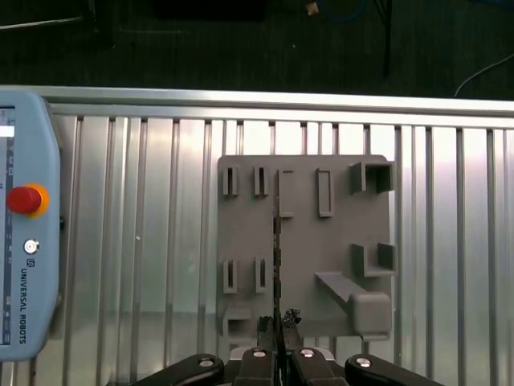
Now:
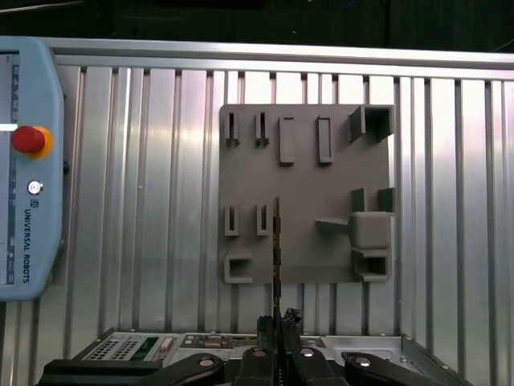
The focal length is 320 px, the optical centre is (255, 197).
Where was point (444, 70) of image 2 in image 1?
[445, 118]
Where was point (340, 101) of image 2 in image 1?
[341, 151]
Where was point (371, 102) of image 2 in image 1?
[372, 151]
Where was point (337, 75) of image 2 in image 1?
[337, 123]
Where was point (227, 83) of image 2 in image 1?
[226, 132]
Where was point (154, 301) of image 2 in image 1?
[152, 354]
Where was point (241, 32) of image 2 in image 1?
[240, 46]
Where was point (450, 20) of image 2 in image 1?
[451, 34]
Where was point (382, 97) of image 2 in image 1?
[383, 147]
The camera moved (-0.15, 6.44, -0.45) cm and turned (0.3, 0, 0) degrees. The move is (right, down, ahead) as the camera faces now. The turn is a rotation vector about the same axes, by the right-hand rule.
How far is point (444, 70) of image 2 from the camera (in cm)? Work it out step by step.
Same point in image 1: (445, 118)
Lens distortion: small
Without the rotation = (445, 118) rotated by (-0.3, 0, 0) degrees = (445, 120)
Parallax in y = 120 - 70 = 50 px
Pixels from centre = 120 - 197 = -77 px
Depth = (focal length * move down - pixels from centre * move ahead) / parallax = (320 * 6.44 - (-77) * (-0.45)) / 50 = (2060.8 - 34.65) / 50 = 2026.15 / 50 = 40.5 cm
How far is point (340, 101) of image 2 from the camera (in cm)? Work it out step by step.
Same point in image 1: (341, 151)
Lens distortion: small
Without the rotation = (341, 151) rotated by (-0.3, 0, 0) degrees = (341, 153)
Parallax in y = 153 - 101 = 52 px
Pixels from centre = 153 - 197 = -44 px
Depth = (focal length * move down - pixels from centre * move ahead) / parallax = (320 * 6.44 - (-44) * (-0.45)) / 52 = (2060.8 - 19.8) / 52 = 2041 / 52 = 39.2 cm
